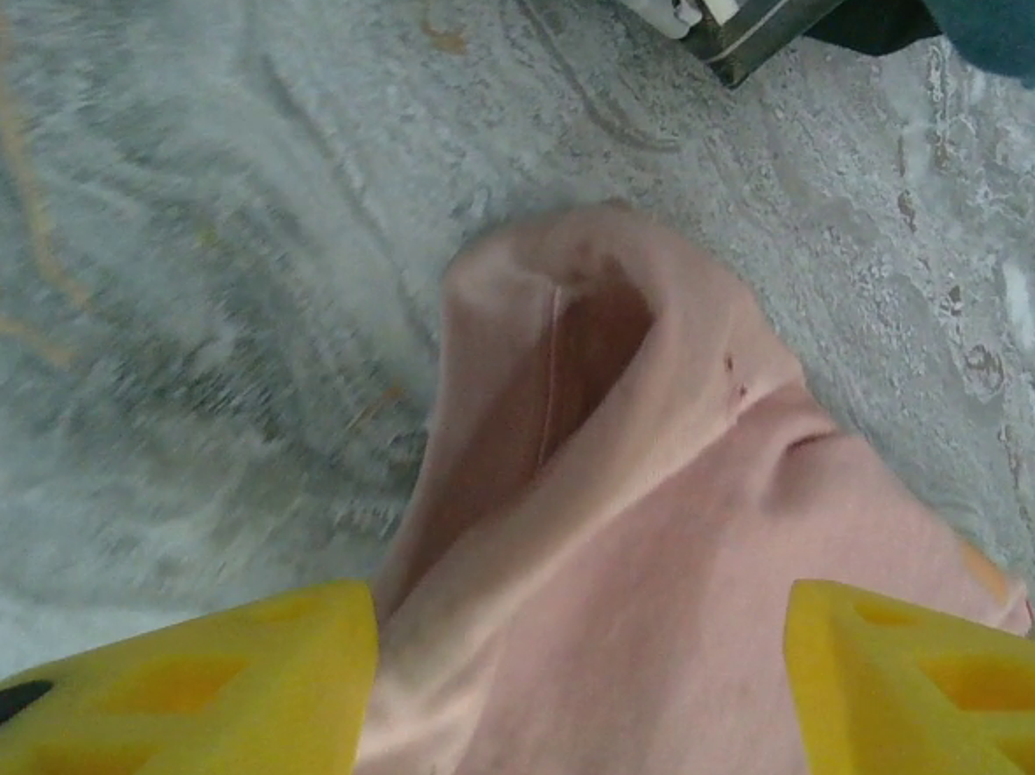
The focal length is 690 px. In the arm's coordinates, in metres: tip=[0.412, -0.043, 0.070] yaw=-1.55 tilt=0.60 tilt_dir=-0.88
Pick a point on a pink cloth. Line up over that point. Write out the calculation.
Pink cloth: at (637, 474)
Spot straight below the gripper: (507, 557)
Gap right in the image ≈ 0.023 m
Gap up in the image ≈ 0.013 m
Image right, in the arm's axes = (cos(yaw), sin(yaw)) = (cos(-1.55), sin(-1.55)) = (0.021, -1.000)
Image up, in the arm's axes = (-sin(yaw), cos(yaw)) = (1.000, 0.021)
Move = gap right × image right + gap up × image up = 0.023 × (0.021, -1.000) + 0.013 × (1.000, 0.021) = (0.013, -0.023) m
Goal = tip + move = (0.412, -0.043) + (0.013, -0.023) = (0.425, -0.066) m
Length of the move = √(0.013² + (-0.023)²) = 0.026 m
Lined up before moving (within 0.02 m)? 0.026 ≥ 0.02, so no
